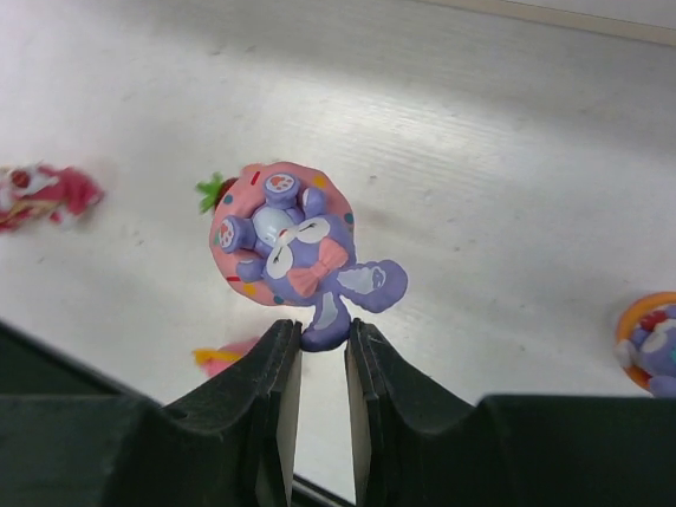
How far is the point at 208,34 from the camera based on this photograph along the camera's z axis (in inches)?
12.46

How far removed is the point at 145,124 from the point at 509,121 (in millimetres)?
251

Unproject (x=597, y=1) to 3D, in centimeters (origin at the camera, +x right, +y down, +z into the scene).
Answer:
(11.3, -10.9, 20.1)

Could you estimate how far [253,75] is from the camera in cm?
31.1

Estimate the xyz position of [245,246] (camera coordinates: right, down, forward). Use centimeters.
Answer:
(-3.7, -0.3, 18.3)

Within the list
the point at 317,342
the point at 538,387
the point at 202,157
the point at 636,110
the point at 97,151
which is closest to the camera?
the point at 317,342

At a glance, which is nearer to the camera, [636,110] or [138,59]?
[636,110]

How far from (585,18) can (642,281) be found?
0.148 metres

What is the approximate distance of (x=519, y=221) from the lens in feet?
0.913

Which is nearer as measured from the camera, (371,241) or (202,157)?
(371,241)

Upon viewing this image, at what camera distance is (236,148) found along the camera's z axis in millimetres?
320

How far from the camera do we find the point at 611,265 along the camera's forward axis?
268mm

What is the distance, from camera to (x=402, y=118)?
0.289m

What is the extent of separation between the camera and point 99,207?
35.5 centimetres

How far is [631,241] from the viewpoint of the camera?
26.4cm

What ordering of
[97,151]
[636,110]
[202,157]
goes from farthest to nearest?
[97,151] → [202,157] → [636,110]

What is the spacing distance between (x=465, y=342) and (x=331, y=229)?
17.2 cm

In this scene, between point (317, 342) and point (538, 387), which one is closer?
point (317, 342)

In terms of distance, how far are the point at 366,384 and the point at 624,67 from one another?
261 mm

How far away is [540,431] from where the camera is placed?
0.104ft

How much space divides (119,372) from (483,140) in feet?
1.051

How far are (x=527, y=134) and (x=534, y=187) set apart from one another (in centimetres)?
3.1

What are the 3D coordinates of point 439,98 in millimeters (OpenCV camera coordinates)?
(61, -94, 283)
